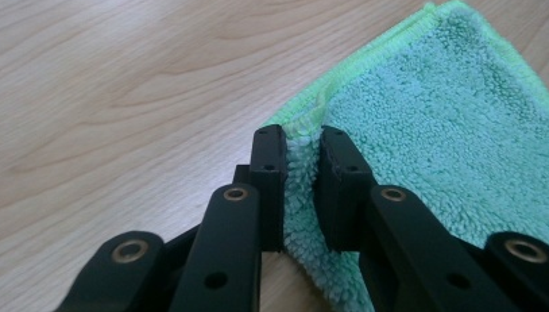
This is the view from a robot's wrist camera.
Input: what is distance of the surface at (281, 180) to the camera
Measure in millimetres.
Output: 77 millimetres
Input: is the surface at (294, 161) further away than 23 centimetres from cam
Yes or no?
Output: no
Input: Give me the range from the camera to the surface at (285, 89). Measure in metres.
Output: 0.13 metres
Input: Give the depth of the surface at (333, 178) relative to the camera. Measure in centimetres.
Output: 8 centimetres
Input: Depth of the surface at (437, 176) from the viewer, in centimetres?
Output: 10 centimetres
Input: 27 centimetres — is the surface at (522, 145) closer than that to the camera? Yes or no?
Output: yes
